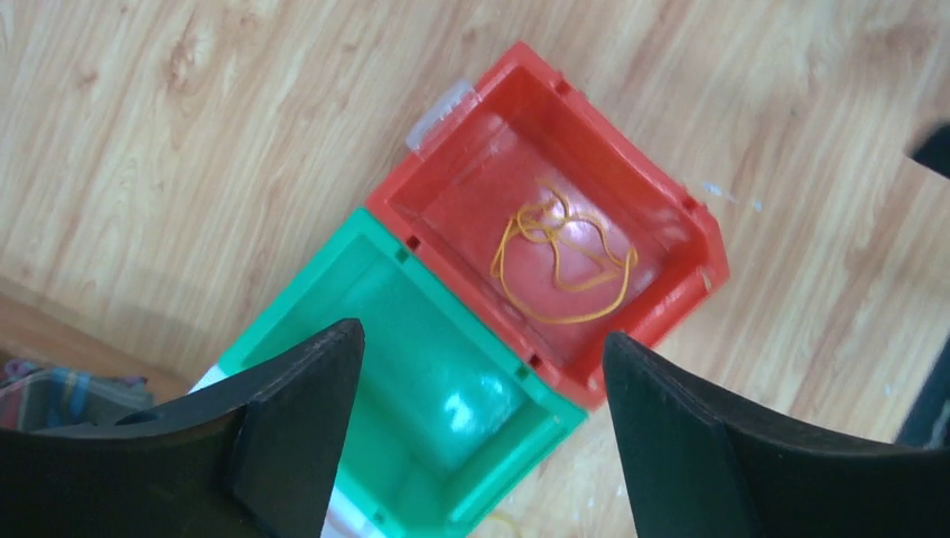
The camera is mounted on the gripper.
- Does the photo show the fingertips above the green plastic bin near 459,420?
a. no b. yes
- b
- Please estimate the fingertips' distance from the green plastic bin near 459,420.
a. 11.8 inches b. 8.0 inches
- b
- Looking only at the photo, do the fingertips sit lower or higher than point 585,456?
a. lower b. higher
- b
